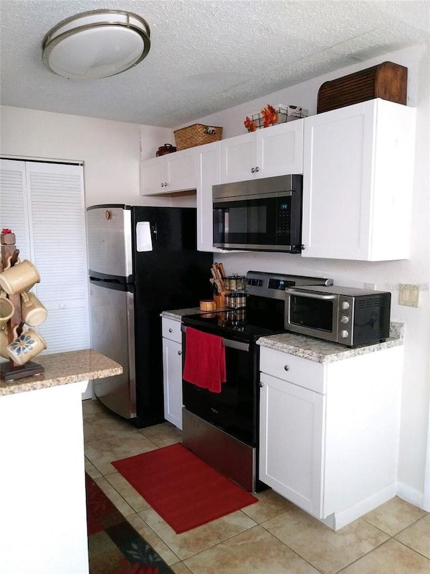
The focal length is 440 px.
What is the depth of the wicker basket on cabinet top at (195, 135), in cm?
334.2
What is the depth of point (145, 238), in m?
3.246
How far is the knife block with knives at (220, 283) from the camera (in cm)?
335.7
